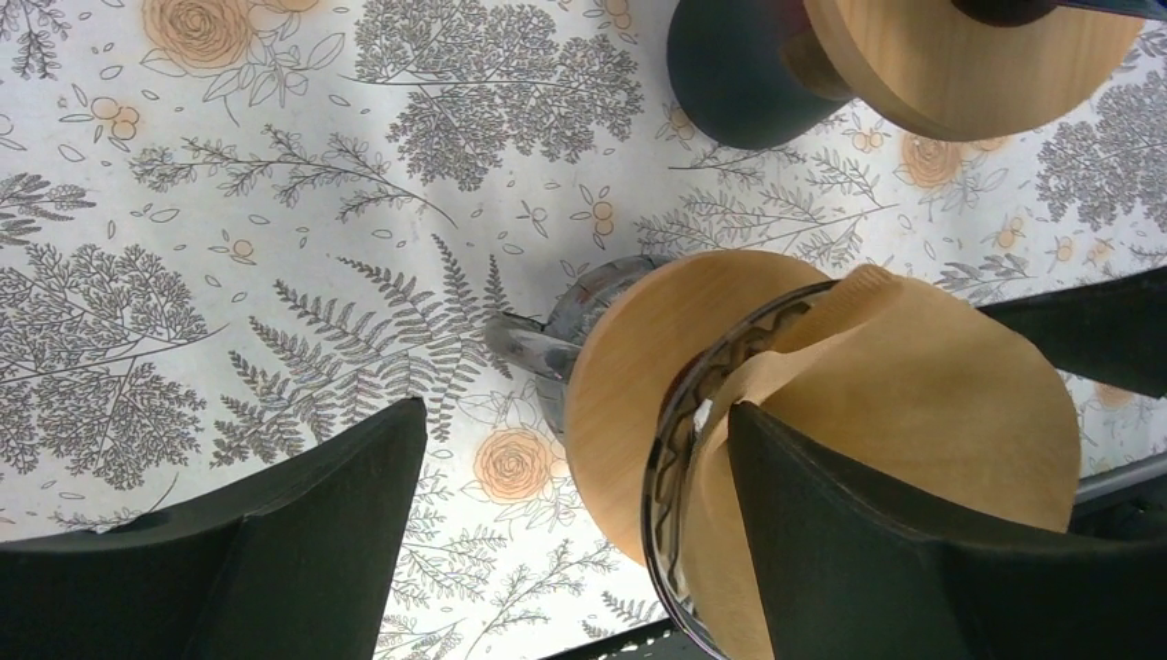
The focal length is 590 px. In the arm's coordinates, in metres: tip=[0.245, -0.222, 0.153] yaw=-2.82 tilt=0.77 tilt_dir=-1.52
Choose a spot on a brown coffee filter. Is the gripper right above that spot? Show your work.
Brown coffee filter: pixel (897, 374)
Where the gripper would land: (532, 364)
Error right in the image: about 0.087 m
Error up in the image: about 0.007 m
Image right, in the arm's axes = (cos(yaw), sin(yaw)) = (cos(-2.82), sin(-2.82)) = (-0.949, -0.316)
Image up, in the arm's axes = (-sin(yaw), cos(yaw)) = (0.316, -0.949)
Move = error right * image right + error up * image up = 0.087 * (-0.949, -0.316) + 0.007 * (0.316, -0.949) = (-0.080, -0.034) m
Target = tip + move = (0.245, -0.222) + (-0.080, -0.034) = (0.165, -0.256) m
Distance to move = sqrt((-0.080)^2 + (-0.034)^2) = 0.087 m
Lined up (within 0.02 m)? 0.087 >= 0.02, so no
